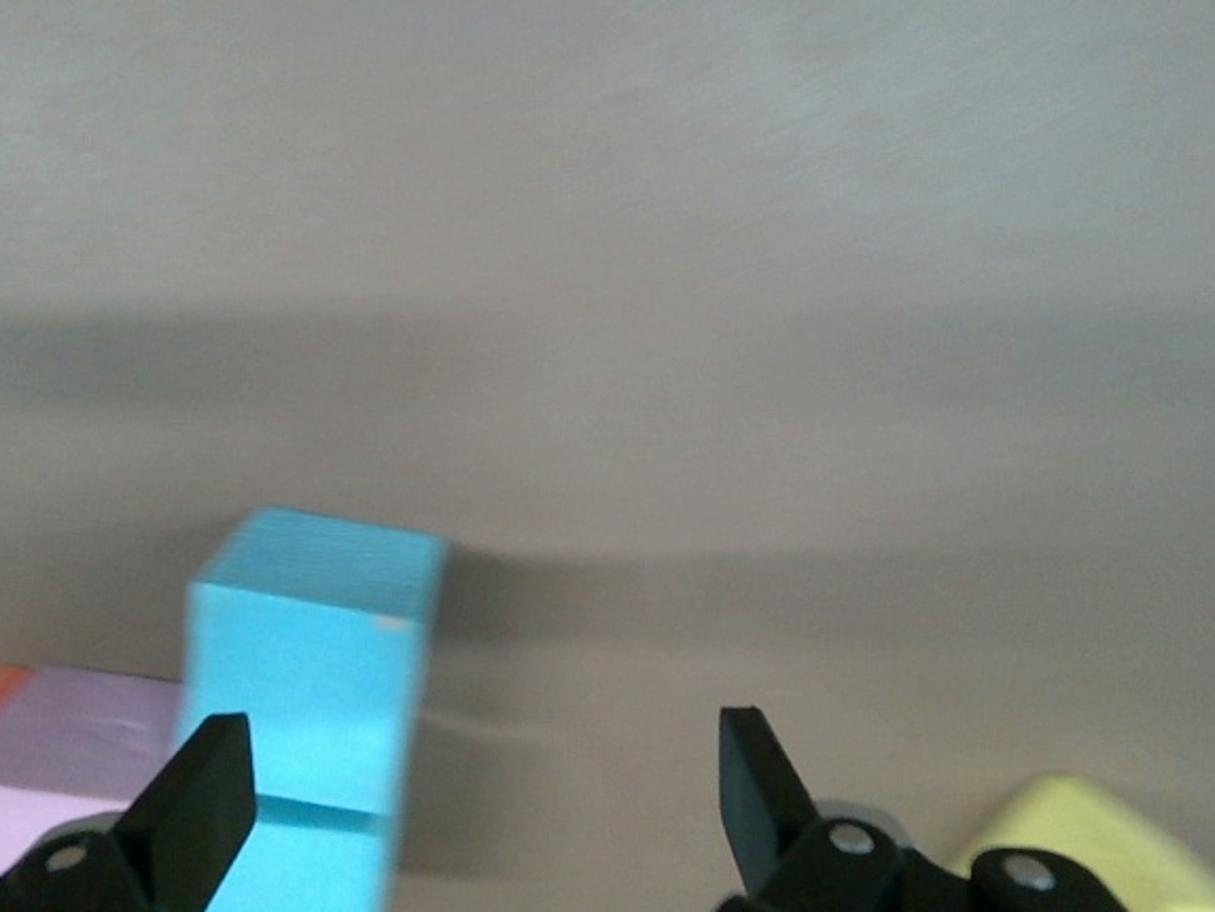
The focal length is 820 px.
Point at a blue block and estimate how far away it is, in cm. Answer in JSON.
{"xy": [314, 605], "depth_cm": 20.7}
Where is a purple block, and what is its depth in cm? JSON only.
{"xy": [79, 739], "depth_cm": 24.6}
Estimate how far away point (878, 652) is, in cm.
28.6
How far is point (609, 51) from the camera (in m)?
0.236
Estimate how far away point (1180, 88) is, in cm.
24.3
